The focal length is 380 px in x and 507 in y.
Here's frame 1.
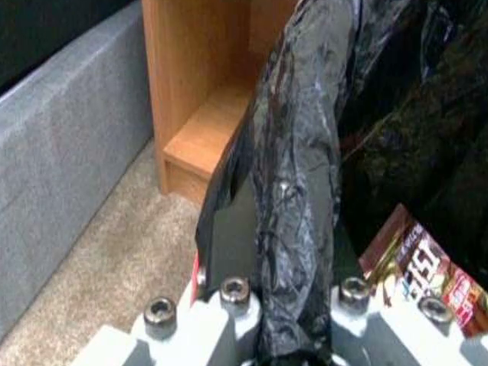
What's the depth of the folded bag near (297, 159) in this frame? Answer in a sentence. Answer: The estimated depth of the folded bag near (297, 159) from the camera is 99 millimeters.
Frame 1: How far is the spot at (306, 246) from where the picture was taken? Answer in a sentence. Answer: The range from the camera to the spot at (306, 246) is 92 millimeters.
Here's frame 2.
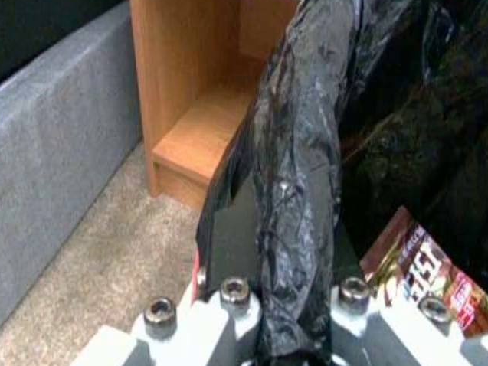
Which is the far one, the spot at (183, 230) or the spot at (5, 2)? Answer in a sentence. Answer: Of the spot at (183, 230) and the spot at (5, 2), the camera is farther from the spot at (183, 230).
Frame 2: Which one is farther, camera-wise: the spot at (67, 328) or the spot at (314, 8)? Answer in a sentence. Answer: Comparing the spot at (67, 328) with the spot at (314, 8), the object at greater depth is the spot at (67, 328).
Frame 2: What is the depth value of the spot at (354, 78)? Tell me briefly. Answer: The spot at (354, 78) sits 133 millimeters from the camera.
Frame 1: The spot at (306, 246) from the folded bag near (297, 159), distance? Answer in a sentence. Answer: In the real scene, the spot at (306, 246) and the folded bag near (297, 159) are separated by 18 millimeters, point to point.
